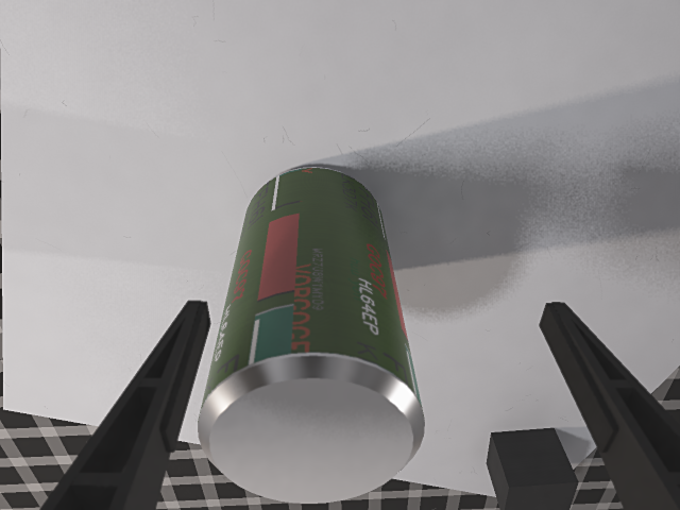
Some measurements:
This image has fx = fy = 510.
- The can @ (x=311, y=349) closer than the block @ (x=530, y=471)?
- Yes
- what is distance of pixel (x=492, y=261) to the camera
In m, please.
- From the lens, pixel (x=492, y=261) is about 0.263 metres away.
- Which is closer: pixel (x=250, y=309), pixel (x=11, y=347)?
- Of the two, pixel (x=250, y=309) and pixel (x=11, y=347), the one nearest the camera is pixel (x=250, y=309).
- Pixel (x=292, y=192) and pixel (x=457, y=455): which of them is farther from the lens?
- Comparing how far pixel (x=292, y=192) and pixel (x=457, y=455) are from the camera, the farther is pixel (x=457, y=455).
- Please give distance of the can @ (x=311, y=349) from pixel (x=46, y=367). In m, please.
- The can @ (x=311, y=349) and pixel (x=46, y=367) sit about 0.231 metres from each other.
